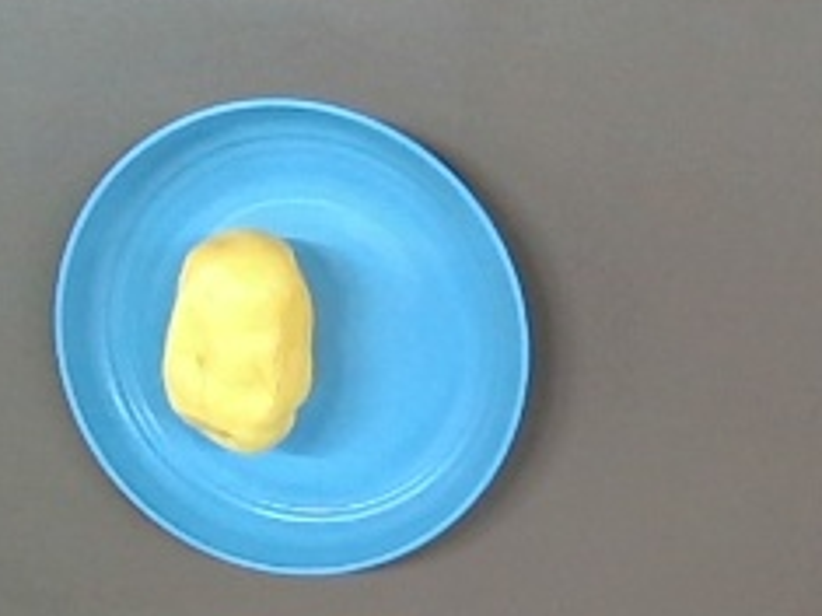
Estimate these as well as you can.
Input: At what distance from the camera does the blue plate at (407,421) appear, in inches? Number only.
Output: 23.1
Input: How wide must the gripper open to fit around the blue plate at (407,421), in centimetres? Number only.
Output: 19.9
